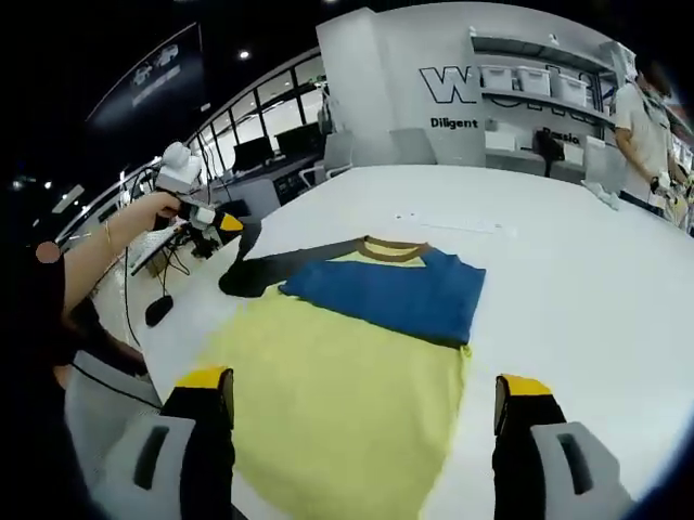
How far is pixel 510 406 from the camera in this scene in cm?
6.2

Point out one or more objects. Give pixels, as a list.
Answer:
- sleeve [260,271]
- shirt [336,379]

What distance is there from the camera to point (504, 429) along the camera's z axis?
54 millimetres
